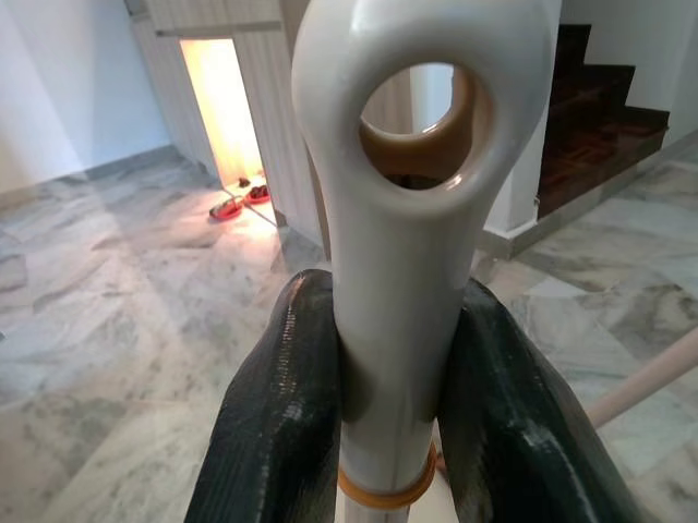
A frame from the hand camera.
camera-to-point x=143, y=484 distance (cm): 93.3
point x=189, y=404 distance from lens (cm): 109.2
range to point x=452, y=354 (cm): 7.5
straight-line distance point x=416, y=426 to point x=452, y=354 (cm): 1.8
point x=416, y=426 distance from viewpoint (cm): 8.3
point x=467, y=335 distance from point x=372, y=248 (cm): 2.5
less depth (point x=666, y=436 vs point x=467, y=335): point x=467, y=335
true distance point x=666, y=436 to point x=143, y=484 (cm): 107.7
